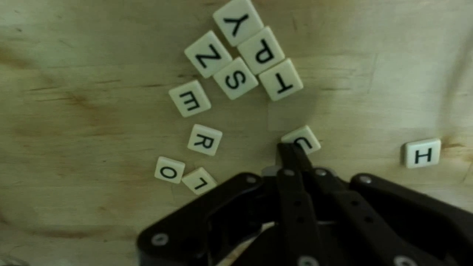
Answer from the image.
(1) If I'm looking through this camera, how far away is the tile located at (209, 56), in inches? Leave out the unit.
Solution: 5.5
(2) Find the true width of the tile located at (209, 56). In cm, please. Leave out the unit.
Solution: 1.9
